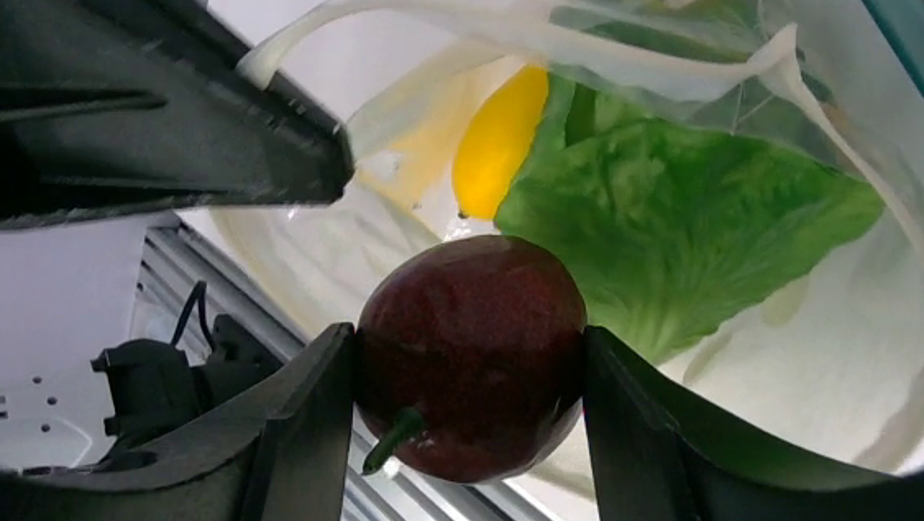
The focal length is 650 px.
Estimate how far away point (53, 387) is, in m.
0.43
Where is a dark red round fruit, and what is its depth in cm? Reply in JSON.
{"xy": [471, 347], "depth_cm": 12.8}
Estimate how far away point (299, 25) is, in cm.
12.6
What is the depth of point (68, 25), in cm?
11.4
